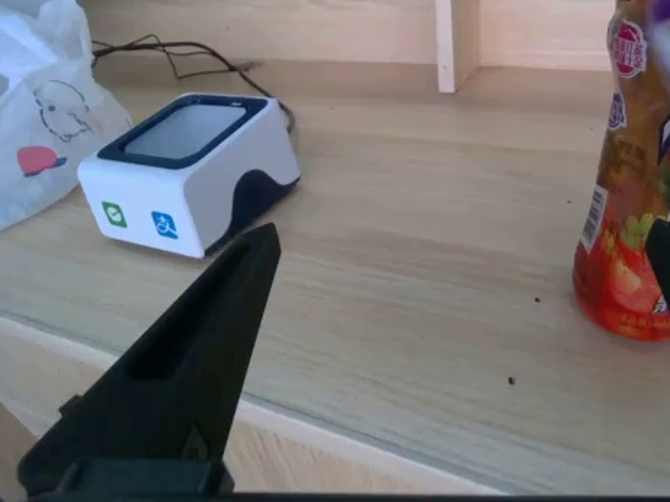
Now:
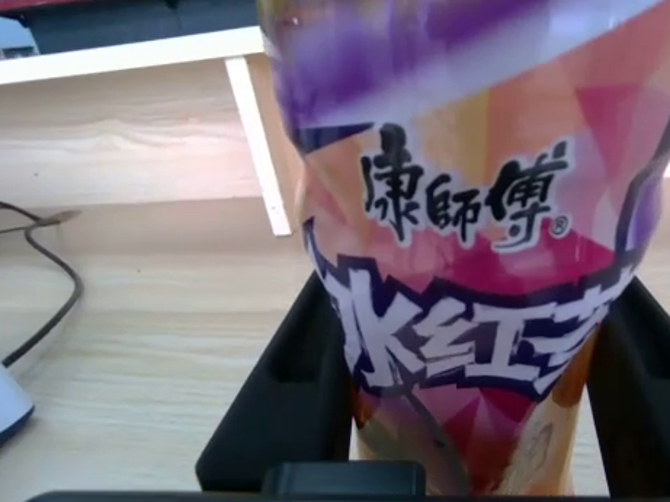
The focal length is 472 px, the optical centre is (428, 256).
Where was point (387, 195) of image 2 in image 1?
moved
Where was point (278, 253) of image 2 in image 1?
[443, 105]
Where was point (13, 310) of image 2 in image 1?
hidden
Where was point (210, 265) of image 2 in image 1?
[391, 108]
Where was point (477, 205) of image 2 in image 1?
moved
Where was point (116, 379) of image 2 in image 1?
[347, 171]
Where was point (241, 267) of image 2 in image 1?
[419, 111]
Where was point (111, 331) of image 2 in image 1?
[328, 144]
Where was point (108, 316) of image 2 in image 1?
[321, 135]
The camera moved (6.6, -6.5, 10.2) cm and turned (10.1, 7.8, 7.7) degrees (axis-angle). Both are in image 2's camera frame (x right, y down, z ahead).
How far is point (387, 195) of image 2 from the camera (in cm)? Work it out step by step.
Match in image 1: it moved, so can't triangulate
Depth by eye ≈ 6.2 cm
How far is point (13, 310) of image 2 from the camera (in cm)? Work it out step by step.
Match in image 1: hidden, so can't triangulate
Depth by eye ≈ 38.4 cm
